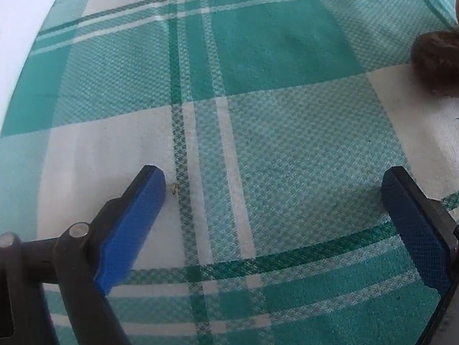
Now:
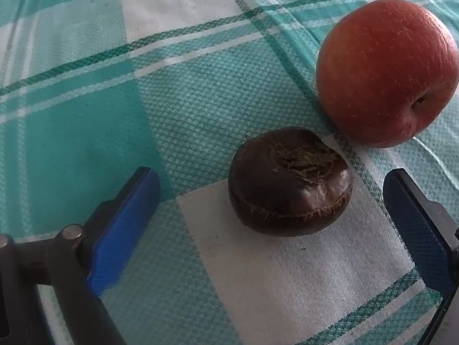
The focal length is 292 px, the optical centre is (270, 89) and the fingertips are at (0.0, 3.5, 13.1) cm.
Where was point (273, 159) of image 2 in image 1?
[443, 42]
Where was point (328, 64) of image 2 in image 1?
out of view
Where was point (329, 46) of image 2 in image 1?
out of view
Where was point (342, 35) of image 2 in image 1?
out of view
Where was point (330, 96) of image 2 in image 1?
out of view
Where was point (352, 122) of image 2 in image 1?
out of view
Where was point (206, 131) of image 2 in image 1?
[382, 34]
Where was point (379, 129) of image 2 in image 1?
out of view
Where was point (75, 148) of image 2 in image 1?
[271, 34]
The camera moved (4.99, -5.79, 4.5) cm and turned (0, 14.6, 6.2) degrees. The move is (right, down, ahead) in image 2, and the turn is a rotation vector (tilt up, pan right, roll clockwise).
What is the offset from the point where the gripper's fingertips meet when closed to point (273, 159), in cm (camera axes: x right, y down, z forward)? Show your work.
Match in image 1: (443, 42)
Lens distortion: too large to triangulate
Depth ≈ 10.1 cm
Right of the camera = (x − centre x) × depth / focal length = (273 − 270) × 10.1 / 292 = 0.1 cm
Down from the camera = (y − centre y) × depth / focal length = (159 − 89) × 10.1 / 292 = 2.4 cm
Offset = (right, down, depth) − fingertips = (0.1, 2.4, 10.1) − (0.0, 3.5, 13.1) = (0.1, -1.1, -3.0) cm
Would closing now pinch that exact spot? maybe
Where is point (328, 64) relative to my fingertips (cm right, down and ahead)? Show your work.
Match in image 1: out of view, so can't triangulate
Depth ≈ 11.8 cm
Right of the camera = (x − centre x) × depth / focal length = (328 − 270) × 11.8 / 292 = 2.3 cm
Down from the camera = (y − centre y) × depth / focal length = (64 − 89) × 11.8 / 292 = -1.0 cm
Offset = (right, down, depth) − fingertips = (2.3, -1.0, 11.8) − (0.0, 3.5, 13.1) = (2.3, -4.5, -1.3) cm
Would closing now pinch that exact spot? no
